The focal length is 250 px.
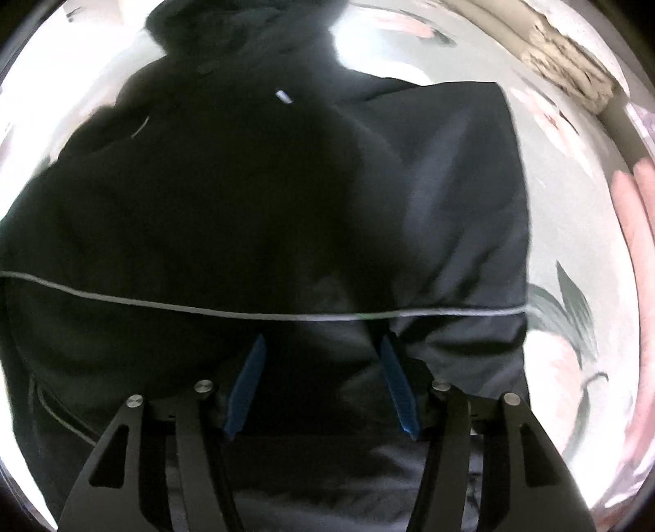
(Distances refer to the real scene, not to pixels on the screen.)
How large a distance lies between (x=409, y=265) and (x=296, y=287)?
0.06 m

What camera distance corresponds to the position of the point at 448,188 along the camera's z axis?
12.7 centimetres

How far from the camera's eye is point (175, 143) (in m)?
0.14

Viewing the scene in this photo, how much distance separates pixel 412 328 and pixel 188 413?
10.4 cm

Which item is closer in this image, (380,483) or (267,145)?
(380,483)

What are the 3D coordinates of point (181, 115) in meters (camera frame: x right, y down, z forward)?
(-0.116, -0.132, 0.151)

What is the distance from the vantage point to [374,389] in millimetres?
113

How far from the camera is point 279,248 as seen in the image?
0.13m

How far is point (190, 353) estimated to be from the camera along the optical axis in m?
0.11

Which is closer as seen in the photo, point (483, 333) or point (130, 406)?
point (130, 406)

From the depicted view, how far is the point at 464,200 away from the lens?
0.13 m

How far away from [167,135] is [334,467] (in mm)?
243

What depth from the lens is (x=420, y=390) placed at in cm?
7.7

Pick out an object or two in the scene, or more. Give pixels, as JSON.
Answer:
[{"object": "bedsheet", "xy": [573, 228]}]

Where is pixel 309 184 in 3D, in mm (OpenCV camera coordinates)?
(-9, -52, 134)

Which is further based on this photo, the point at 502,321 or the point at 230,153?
the point at 230,153

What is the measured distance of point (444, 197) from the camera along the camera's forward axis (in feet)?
0.42

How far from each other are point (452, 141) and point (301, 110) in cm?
10.1
